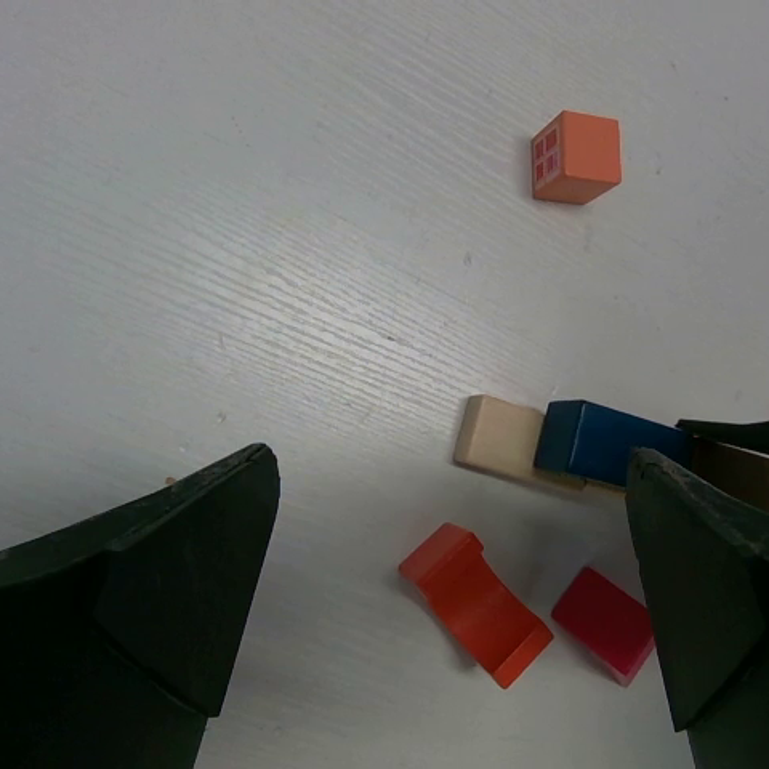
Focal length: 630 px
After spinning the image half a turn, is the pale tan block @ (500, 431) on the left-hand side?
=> Yes.
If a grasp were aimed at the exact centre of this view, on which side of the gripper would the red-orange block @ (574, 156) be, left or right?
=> Right.
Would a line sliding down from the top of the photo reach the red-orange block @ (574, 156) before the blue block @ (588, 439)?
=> Yes.
